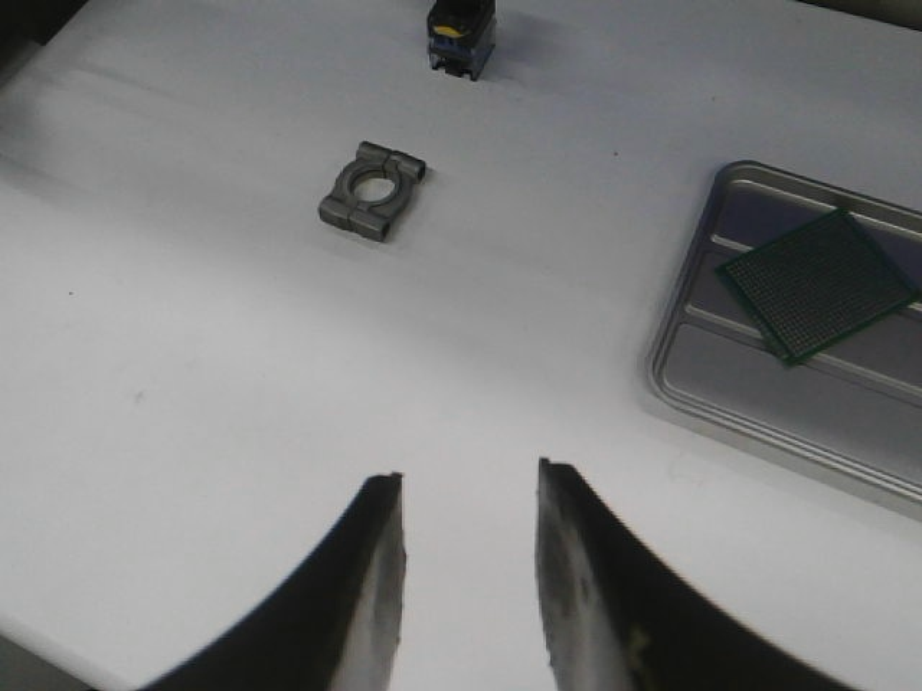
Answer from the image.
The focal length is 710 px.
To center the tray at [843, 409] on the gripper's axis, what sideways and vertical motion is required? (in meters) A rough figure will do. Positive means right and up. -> (0.17, -0.08)
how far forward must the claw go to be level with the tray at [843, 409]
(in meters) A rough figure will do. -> 0.19
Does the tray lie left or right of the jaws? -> right
